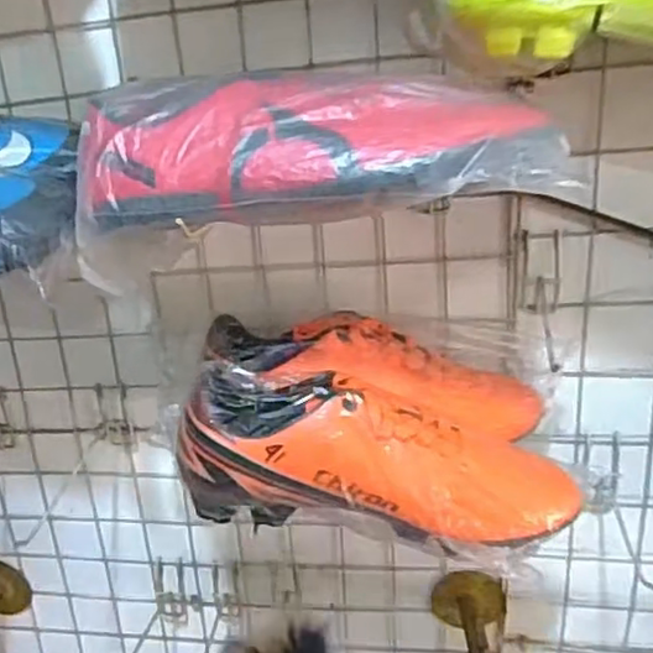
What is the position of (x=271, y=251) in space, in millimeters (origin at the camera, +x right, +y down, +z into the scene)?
(-50, -62, 650)

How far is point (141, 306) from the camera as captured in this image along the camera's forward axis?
667mm

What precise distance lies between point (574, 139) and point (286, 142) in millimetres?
265

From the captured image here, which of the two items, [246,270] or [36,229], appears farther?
[246,270]

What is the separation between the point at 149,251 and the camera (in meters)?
0.512

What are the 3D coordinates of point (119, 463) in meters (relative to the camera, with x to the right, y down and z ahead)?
(-0.206, 0.134, 0.731)

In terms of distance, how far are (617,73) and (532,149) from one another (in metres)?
0.207

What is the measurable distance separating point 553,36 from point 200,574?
1.956 ft

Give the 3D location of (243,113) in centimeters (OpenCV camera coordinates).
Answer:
(-5.1, -12.3, 44.8)

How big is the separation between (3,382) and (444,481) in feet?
1.445

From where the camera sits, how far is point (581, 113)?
1.961ft

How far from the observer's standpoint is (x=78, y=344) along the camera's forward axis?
692mm

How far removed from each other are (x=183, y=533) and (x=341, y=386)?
1.144 feet

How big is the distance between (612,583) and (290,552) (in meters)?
0.300

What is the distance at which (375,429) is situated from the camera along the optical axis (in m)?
0.498

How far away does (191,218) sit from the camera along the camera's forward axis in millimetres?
449

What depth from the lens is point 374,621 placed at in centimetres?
79.3

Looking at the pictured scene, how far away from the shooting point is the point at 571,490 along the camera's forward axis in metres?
0.530

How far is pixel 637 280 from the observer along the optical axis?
644mm
